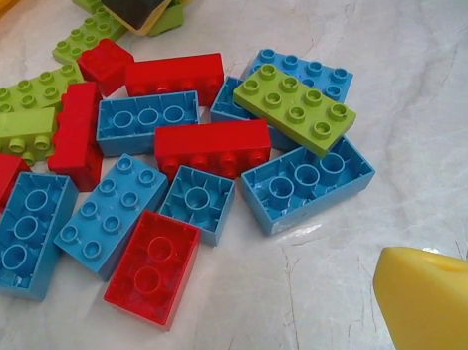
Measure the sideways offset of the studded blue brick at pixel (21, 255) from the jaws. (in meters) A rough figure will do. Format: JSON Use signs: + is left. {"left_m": 0.08}
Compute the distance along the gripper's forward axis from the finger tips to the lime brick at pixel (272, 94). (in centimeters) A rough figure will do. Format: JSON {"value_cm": 14}
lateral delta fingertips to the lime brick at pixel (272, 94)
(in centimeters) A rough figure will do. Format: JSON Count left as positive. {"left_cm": -5}
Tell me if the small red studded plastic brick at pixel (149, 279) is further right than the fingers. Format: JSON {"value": false}
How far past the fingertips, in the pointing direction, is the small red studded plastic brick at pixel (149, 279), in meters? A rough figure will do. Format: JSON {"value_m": 0.07}
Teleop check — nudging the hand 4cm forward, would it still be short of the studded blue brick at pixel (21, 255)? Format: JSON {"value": true}
